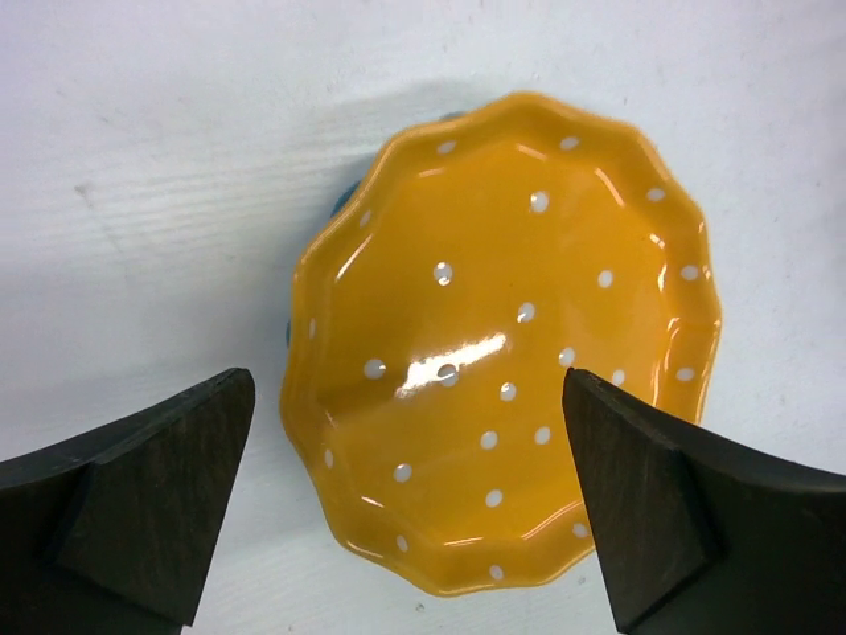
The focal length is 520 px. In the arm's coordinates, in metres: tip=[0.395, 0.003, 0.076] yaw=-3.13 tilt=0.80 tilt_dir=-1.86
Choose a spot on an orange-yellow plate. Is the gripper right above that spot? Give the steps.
Orange-yellow plate: at (518, 241)
Spot straight below the gripper: (379, 357)
Error right in the image ≈ 0.056 m
Error up in the image ≈ 0.040 m
Image right, in the arm's axes = (cos(yaw), sin(yaw)) = (cos(-3.13), sin(-3.13)) = (-1.000, -0.012)
Image up, in the arm's axes = (-sin(yaw), cos(yaw)) = (0.012, -1.000)
Move = error right × image right + error up × image up = 0.056 × (-1.000, -0.012) + 0.040 × (0.012, -1.000) = (-0.056, -0.041) m
Goal = tip + move = (0.395, 0.003) + (-0.056, -0.041) = (0.339, -0.038) m
Distance to move = √((-0.056)² + (-0.041)²) = 0.069 m
Lined up (within 0.02 m)? 0.069 ≥ 0.02, so no
